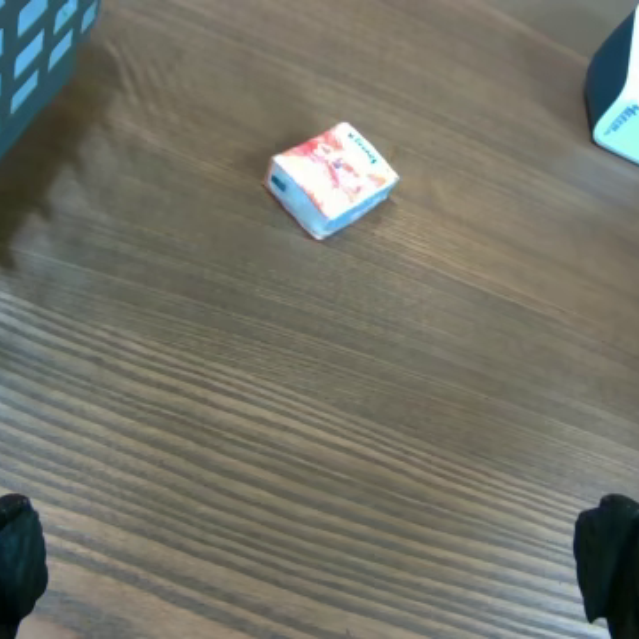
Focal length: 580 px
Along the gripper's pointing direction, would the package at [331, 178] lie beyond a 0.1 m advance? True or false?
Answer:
True
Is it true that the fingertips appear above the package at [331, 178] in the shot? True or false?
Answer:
False.
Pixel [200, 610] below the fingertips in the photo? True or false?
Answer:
True.
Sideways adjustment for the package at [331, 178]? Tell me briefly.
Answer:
From here, 0.007 m right.
